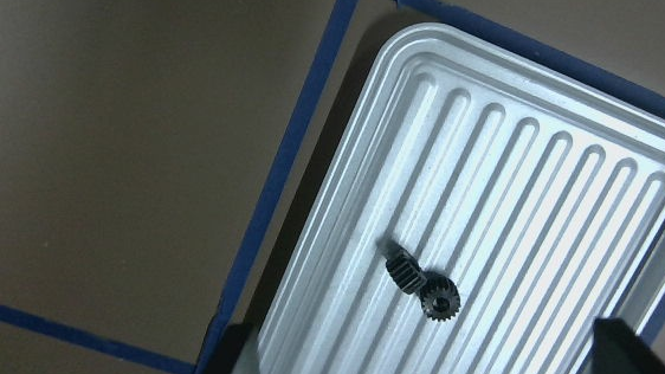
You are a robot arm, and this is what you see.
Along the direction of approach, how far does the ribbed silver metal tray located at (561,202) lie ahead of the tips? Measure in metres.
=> About 0.144m, forward only.
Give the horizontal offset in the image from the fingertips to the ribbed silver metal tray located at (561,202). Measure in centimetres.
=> 8.7cm to the right, roughly.
